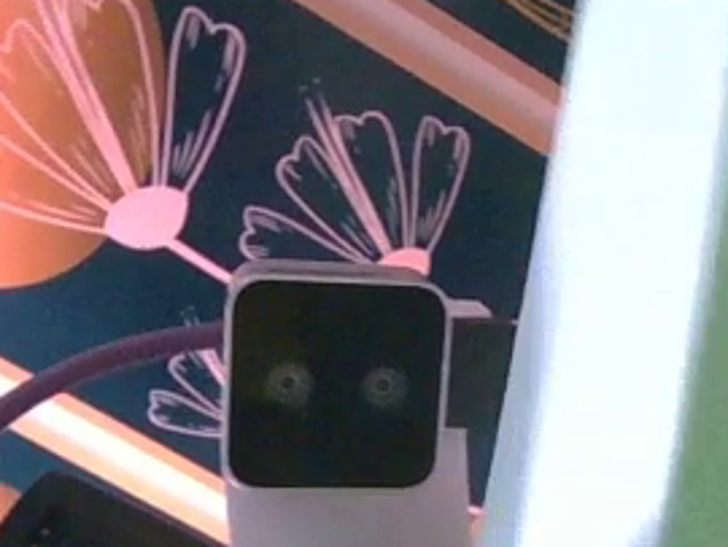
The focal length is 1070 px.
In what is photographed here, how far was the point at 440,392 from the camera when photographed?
0.694ft

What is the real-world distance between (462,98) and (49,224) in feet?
0.929

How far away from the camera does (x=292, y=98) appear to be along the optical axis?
27.70 inches

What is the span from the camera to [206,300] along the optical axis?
0.731 metres

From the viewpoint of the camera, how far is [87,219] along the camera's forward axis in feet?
2.388

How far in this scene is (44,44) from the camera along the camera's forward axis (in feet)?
2.334

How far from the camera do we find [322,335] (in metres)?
0.208

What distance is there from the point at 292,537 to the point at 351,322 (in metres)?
0.046

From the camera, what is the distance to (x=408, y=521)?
213mm

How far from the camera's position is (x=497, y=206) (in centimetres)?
70.0

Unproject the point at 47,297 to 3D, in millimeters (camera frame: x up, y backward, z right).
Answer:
(-18, -740, -210)

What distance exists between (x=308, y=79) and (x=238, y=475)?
0.516 m

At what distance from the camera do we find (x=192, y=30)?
703 millimetres

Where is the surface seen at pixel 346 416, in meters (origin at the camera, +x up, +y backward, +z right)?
(-0.028, -0.211, -0.003)

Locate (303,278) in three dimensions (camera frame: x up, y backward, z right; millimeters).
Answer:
(-1, -206, -11)
